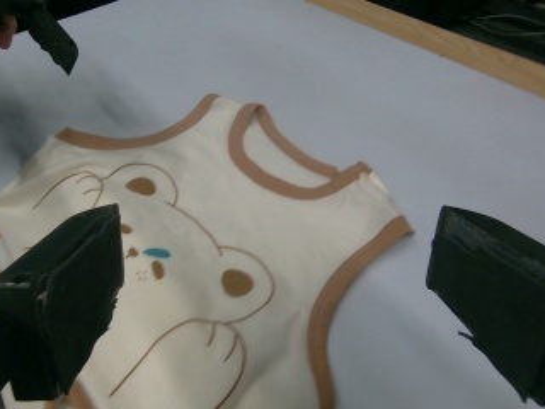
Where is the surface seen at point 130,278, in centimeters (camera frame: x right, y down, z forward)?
(-8.5, 4.4, 21.3)

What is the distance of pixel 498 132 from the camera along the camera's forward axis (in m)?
0.331

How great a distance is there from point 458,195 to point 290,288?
148 mm

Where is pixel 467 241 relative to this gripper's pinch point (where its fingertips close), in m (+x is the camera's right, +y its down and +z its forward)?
(0.043, 0.001, -0.029)

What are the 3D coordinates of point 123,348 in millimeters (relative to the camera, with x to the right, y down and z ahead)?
(-79, 76, 189)

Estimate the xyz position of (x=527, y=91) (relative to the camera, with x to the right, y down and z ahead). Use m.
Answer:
(0.263, -0.118, 0.409)

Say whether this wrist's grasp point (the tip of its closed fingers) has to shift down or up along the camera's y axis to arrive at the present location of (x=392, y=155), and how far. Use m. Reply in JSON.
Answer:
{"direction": "up", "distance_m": 0.046}

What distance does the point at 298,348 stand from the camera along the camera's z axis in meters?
0.209

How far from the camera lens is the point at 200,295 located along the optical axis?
21.4 centimetres

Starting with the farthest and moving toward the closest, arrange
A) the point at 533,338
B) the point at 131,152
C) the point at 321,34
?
the point at 321,34, the point at 131,152, the point at 533,338

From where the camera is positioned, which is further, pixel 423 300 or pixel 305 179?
pixel 305 179

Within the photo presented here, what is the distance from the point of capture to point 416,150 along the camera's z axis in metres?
0.315

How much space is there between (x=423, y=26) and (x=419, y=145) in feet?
0.891

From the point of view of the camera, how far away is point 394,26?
1.646ft

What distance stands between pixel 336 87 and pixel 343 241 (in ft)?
0.595

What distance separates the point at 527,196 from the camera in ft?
0.936

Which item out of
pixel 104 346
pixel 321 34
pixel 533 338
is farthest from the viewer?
pixel 321 34

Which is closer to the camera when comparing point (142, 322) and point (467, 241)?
point (467, 241)

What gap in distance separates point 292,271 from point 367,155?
12.6 cm

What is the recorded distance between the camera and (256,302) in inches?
8.77

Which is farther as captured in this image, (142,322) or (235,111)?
(235,111)

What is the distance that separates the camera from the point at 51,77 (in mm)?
386

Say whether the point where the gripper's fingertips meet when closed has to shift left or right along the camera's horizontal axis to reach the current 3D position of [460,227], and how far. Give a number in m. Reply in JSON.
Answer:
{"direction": "right", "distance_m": 0.043}

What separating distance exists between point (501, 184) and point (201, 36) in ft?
1.153

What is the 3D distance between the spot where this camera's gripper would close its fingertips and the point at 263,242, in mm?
142

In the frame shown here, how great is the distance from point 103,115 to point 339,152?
22.4 centimetres

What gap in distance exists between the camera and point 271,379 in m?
0.198
